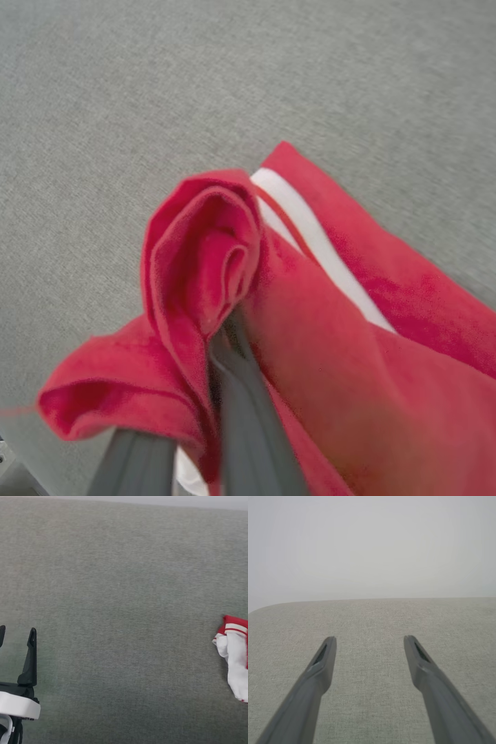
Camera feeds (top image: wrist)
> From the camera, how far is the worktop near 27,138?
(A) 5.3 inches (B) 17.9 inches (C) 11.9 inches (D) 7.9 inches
D
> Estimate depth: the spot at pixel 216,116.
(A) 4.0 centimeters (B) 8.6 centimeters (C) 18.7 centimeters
C
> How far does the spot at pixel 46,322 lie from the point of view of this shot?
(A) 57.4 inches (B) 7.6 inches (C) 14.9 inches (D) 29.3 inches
B
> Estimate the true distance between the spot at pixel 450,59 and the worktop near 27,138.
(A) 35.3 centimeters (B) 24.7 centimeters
B
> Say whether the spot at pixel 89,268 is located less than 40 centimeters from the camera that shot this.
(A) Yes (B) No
A
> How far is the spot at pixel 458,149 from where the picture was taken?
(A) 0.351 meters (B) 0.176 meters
B
